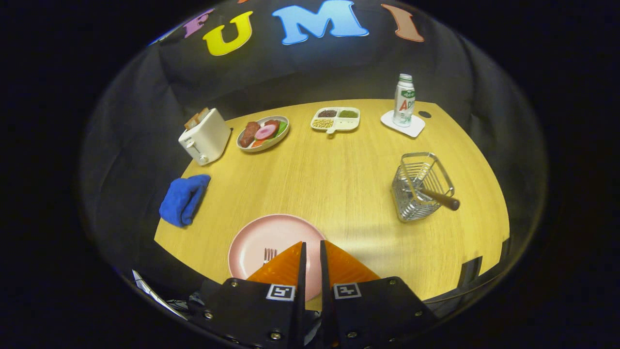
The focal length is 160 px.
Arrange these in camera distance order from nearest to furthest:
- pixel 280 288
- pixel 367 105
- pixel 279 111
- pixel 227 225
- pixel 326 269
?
pixel 280 288 < pixel 326 269 < pixel 227 225 < pixel 367 105 < pixel 279 111

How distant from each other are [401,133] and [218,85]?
902mm

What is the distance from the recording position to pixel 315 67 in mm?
504

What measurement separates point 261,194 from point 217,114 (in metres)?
0.47

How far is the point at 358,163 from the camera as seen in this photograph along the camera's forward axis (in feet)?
1.21

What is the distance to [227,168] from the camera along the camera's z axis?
1.542 ft

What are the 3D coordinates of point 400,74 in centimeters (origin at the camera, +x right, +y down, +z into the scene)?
(25.0, -35.0, 29.9)

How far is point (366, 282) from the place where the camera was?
68mm

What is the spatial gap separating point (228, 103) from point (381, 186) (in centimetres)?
88.7

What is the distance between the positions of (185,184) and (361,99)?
31.08 inches

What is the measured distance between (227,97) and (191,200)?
2.195 feet

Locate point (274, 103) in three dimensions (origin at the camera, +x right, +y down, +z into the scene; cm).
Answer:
(-19.7, -44.5, 69.7)

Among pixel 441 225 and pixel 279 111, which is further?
pixel 279 111

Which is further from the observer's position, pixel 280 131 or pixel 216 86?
pixel 216 86

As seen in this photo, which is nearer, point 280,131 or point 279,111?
point 280,131

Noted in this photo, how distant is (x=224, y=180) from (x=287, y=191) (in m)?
0.23

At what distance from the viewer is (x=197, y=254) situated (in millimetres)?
283

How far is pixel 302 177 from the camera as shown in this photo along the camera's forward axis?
1.229 feet

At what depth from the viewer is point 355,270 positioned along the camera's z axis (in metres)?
0.09

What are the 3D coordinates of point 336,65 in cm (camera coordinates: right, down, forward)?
(9.5, -55.0, 48.3)

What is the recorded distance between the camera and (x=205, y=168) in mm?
511

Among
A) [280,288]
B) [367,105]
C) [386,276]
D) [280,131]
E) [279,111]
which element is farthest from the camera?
[279,111]

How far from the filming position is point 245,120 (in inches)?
28.10
